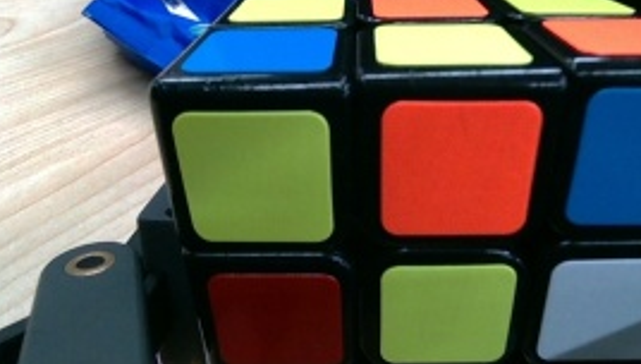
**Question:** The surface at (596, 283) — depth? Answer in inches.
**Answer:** 2.6 inches.

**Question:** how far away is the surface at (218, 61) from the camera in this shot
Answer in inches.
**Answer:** 2.4 inches.

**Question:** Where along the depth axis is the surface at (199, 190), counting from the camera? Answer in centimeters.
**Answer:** 6.3 centimeters.

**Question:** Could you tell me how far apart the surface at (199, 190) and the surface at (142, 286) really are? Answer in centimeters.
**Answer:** 1.9 centimeters.

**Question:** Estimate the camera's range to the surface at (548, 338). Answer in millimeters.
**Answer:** 70 millimeters.

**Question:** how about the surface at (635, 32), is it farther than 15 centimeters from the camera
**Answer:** No.

